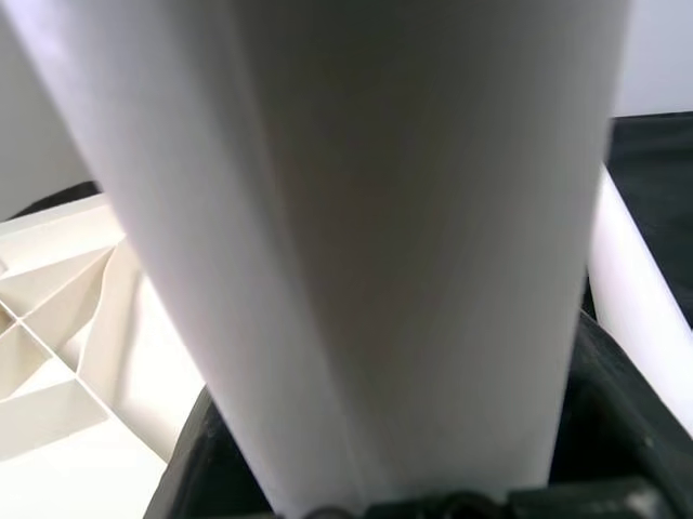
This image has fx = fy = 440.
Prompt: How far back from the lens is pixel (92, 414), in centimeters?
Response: Roughly 20 centimeters.

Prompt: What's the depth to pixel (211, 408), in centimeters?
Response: Roughly 7 centimeters.

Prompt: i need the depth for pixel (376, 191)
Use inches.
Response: Roughly 2 inches.

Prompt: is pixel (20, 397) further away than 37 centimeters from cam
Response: No.

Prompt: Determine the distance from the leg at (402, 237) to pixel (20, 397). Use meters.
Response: Roughly 0.24 meters.

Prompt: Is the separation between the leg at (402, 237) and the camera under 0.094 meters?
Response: Yes.

